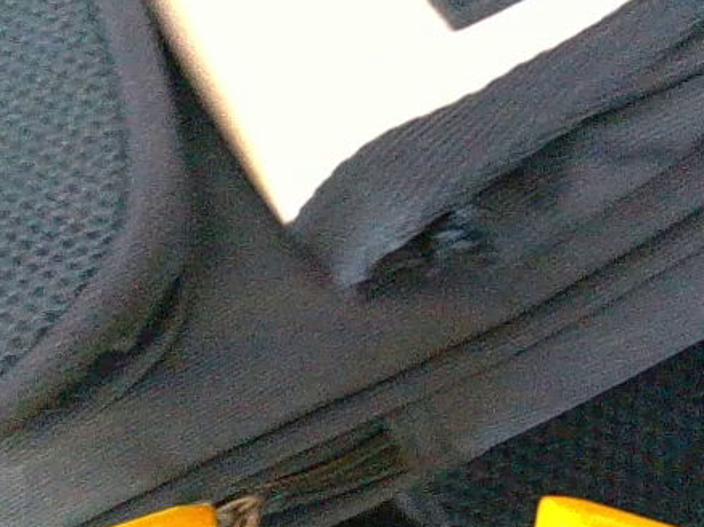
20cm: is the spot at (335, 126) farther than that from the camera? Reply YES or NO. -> NO.
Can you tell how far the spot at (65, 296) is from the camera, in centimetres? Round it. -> 8cm.
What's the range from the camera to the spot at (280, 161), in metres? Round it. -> 0.09m.
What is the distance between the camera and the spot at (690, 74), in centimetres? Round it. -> 8cm.
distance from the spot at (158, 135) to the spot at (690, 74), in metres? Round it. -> 0.07m.
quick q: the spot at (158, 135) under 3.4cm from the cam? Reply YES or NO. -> NO.
